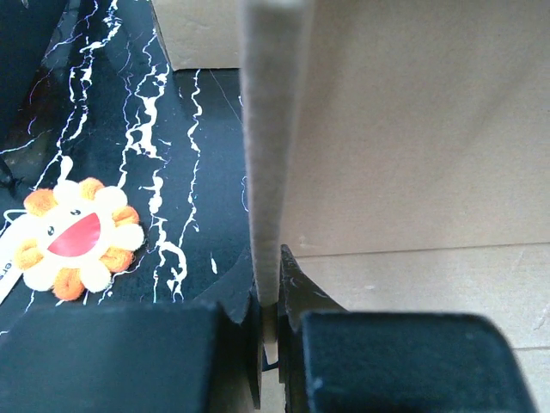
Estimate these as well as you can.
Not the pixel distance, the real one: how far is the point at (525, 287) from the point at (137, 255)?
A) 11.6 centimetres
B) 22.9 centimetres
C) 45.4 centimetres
B
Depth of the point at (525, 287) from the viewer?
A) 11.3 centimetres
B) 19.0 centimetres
B
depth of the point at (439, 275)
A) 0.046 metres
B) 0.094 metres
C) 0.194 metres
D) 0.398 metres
C
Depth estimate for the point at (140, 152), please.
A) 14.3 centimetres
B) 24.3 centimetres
B
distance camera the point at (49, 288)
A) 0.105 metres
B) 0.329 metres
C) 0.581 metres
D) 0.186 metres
D
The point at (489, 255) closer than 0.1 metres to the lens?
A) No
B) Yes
A
